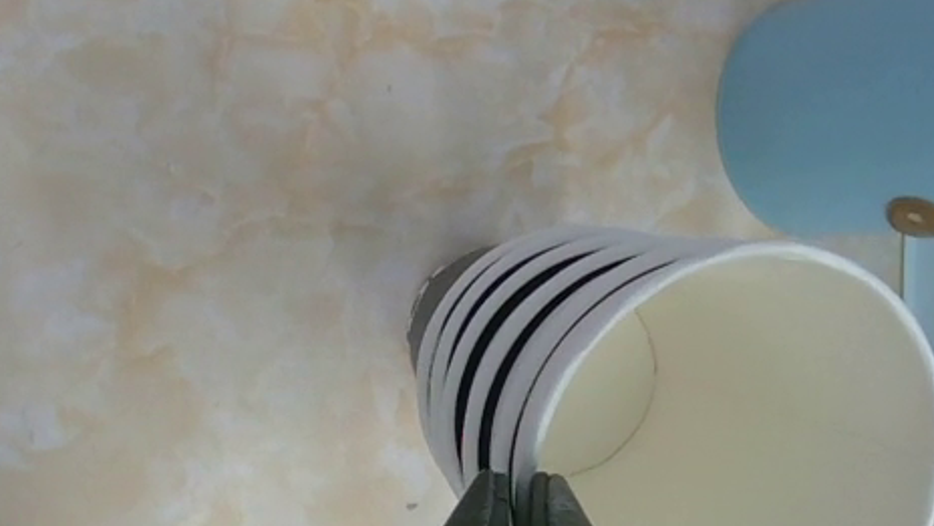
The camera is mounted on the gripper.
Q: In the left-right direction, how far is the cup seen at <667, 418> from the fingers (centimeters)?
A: right 3.9 centimeters
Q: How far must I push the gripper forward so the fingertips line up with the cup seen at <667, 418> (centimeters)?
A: about 5.9 centimeters
